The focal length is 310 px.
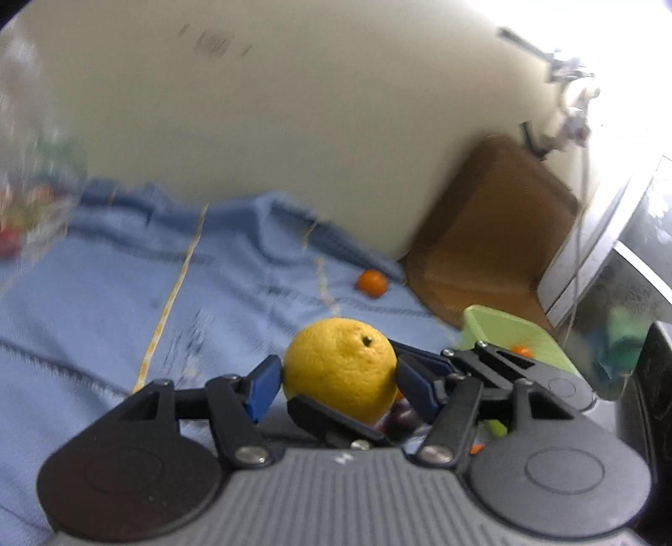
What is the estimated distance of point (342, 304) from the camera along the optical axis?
1.073 ft

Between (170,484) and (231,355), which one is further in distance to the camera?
(231,355)

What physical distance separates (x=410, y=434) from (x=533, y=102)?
1.598 ft

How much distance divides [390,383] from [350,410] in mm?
23

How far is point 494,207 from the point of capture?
0.430 metres

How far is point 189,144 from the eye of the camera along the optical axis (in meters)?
0.294

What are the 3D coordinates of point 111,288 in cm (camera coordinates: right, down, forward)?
(-18.8, 0.0, 20.4)

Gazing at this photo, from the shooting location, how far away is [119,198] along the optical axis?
10.77 inches

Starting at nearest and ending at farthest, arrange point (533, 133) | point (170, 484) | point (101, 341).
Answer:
point (170, 484) → point (101, 341) → point (533, 133)

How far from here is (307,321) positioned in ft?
0.914

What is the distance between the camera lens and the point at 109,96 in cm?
22.1

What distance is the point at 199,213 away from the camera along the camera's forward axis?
0.310 m

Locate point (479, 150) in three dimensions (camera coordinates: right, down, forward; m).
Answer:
(0.185, -0.189, 0.370)

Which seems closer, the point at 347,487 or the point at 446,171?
the point at 347,487

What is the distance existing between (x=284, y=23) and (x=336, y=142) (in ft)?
0.525

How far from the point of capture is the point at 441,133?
364 mm

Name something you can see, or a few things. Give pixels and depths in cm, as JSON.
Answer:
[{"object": "blue cloth", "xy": [97, 303], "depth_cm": 18.5}, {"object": "brown cushion", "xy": [492, 235], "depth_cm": 46.7}]

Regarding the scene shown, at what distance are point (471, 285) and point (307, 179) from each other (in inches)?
12.87
